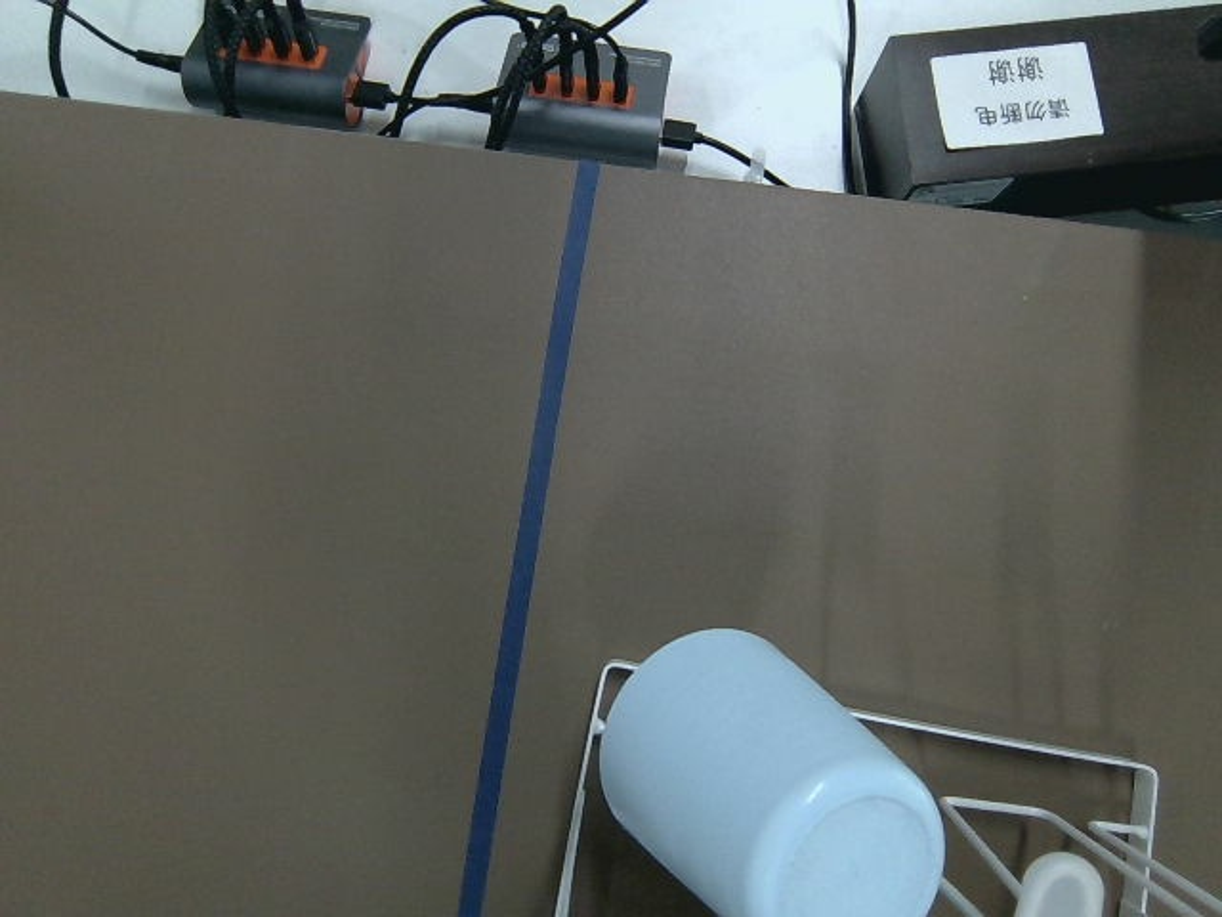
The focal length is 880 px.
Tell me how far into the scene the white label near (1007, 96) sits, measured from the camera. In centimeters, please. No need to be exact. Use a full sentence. The z-distance from the camera to the white label near (1007, 96) is 44 cm.
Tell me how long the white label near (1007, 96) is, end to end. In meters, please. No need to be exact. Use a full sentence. In the real world, the longest dimension of the white label near (1007, 96) is about 0.08 m.
